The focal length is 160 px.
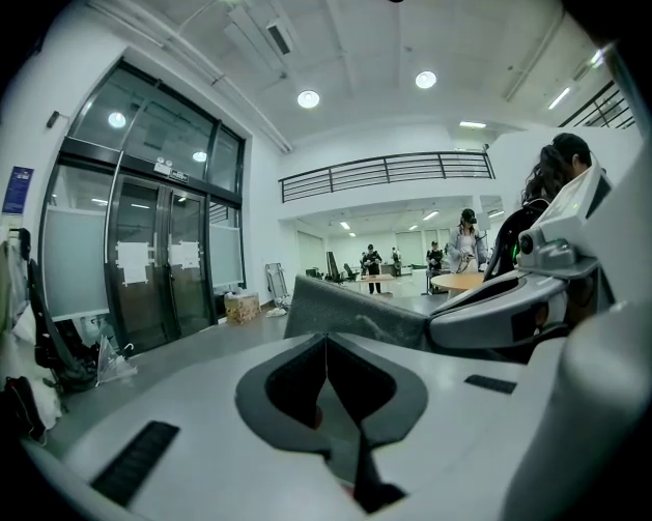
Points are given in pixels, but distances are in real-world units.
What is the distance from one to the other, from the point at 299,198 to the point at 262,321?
11.017 feet

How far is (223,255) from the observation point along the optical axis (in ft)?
9.426

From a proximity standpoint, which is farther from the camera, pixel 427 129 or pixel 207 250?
pixel 427 129

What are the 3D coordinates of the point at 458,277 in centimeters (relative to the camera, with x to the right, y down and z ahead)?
(161.8, 20.7, 157.9)

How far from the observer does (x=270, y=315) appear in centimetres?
300.9

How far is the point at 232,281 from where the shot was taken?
3.073 m

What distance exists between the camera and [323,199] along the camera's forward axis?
4.001m

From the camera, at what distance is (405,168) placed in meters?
3.449

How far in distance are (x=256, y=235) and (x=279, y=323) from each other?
2076mm

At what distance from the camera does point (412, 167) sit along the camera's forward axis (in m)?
3.395

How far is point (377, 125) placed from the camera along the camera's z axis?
360.6 cm

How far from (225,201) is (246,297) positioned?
2117 millimetres

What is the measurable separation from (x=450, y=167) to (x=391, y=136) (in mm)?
1827

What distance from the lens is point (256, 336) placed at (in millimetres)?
2146

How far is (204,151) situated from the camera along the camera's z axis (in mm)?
2365

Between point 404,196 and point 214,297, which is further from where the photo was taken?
point 404,196

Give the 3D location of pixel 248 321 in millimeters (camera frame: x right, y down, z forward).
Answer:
(-1490, 1184, 2721)

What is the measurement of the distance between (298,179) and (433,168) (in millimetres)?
3796

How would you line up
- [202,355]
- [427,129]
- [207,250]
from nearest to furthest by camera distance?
[202,355]
[207,250]
[427,129]

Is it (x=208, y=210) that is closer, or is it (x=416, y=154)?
(x=208, y=210)

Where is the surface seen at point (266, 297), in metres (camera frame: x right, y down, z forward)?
(-1.450, 0.923, 3.659)

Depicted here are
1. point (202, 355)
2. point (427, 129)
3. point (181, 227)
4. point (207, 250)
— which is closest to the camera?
point (202, 355)

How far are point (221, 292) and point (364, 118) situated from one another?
5.745m
